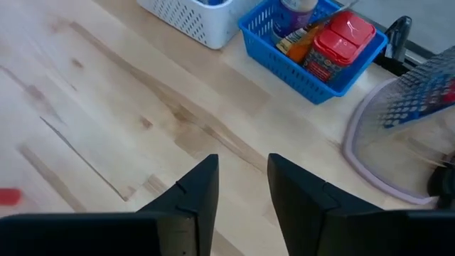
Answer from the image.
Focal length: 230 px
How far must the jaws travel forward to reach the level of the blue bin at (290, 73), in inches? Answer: 7.8 in along the approach axis.
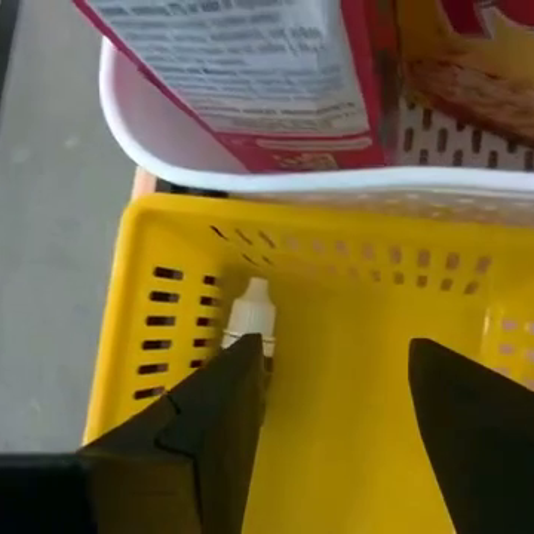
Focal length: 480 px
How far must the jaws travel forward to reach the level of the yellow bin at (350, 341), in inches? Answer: 1.8 in along the approach axis.
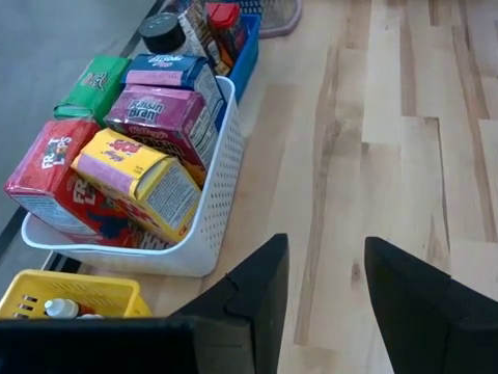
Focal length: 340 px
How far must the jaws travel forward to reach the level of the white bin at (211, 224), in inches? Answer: 6.6 in along the approach axis.
